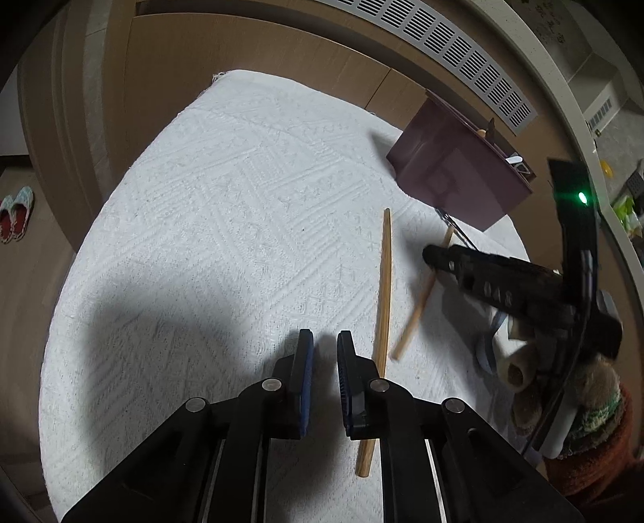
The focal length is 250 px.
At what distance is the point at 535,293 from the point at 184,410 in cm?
16.2

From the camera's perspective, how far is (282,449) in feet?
0.309

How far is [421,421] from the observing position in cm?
6.3

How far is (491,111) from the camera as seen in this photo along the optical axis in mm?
301

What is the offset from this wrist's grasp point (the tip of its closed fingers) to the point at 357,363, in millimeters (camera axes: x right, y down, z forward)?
(14, 1, -39)

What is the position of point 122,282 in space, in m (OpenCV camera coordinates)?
(-0.103, 0.005, 0.097)

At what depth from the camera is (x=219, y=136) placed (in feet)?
0.573

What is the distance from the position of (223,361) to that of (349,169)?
7.87 inches

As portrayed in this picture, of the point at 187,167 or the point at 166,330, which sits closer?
the point at 166,330

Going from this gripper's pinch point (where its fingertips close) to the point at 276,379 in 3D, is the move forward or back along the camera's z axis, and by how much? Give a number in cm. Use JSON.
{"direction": "back", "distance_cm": 4.9}

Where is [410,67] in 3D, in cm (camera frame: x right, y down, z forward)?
(13.7, -32.0, 27.0)

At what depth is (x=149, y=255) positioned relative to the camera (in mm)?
110

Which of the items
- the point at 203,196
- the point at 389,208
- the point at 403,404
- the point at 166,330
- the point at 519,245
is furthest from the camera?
the point at 519,245

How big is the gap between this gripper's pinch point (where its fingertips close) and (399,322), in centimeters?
6.0

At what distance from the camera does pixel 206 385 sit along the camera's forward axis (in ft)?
0.313

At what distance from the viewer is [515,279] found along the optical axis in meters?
0.104

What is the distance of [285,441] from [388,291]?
11.7 cm

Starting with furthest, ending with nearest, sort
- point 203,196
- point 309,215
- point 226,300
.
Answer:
point 309,215
point 203,196
point 226,300

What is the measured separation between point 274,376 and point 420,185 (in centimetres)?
23.5

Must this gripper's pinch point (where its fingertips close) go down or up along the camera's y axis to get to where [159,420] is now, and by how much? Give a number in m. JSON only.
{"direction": "down", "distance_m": 0.031}

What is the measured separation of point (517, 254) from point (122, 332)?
1.730 feet

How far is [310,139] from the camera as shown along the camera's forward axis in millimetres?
225

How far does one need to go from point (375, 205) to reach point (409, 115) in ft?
0.878

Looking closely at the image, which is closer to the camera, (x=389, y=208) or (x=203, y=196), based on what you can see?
(x=203, y=196)

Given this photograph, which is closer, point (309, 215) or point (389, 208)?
point (309, 215)

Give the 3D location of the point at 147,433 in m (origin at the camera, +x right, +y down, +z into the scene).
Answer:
(-0.078, 0.071, 0.071)

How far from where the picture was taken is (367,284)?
0.164 metres
